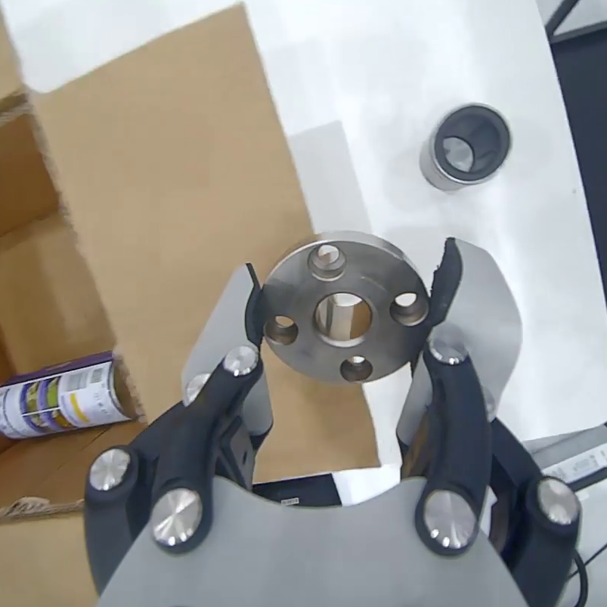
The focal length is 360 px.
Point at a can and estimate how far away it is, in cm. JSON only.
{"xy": [85, 391], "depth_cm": 31.0}
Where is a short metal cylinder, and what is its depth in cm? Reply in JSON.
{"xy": [474, 148], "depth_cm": 28.0}
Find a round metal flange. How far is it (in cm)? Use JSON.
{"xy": [346, 303], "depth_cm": 12.3}
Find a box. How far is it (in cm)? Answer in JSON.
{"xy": [27, 231], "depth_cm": 37.0}
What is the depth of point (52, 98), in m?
0.175
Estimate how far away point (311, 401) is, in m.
0.181
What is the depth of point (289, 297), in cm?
11.6
